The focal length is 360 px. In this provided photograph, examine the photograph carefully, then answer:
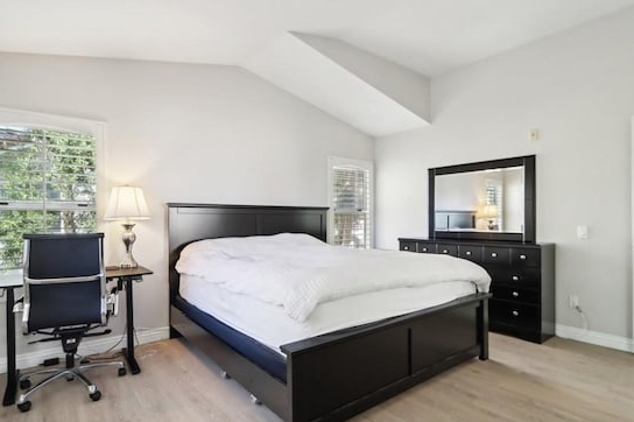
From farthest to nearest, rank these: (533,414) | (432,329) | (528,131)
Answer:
1. (528,131)
2. (432,329)
3. (533,414)

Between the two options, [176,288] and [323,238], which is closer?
[176,288]

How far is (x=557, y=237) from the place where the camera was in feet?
12.2

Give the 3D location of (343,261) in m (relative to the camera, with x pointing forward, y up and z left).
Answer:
(2.51, -0.36, -0.18)

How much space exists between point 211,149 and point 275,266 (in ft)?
6.76

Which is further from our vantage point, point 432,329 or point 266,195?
point 266,195

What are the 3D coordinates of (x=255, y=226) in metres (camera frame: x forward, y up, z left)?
(4.16, -0.18, 0.71)

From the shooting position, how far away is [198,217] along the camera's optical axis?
12.3ft

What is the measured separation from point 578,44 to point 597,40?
0.48 ft

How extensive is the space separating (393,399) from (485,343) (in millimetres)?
1119

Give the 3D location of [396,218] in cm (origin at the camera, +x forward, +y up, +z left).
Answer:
(529, -11, -116)

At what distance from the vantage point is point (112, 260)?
11.0 feet

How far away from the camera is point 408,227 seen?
513cm

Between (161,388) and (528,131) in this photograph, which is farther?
(528,131)

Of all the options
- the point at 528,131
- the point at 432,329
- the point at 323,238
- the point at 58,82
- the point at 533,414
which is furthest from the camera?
the point at 323,238

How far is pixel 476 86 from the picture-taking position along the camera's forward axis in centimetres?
441

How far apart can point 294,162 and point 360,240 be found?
1.63m

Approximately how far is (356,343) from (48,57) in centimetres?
344

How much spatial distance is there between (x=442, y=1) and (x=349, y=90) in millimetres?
1388

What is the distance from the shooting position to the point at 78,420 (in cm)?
212

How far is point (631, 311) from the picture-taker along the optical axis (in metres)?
3.26

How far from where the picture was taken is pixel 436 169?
479 centimetres

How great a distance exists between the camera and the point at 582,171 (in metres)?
3.57
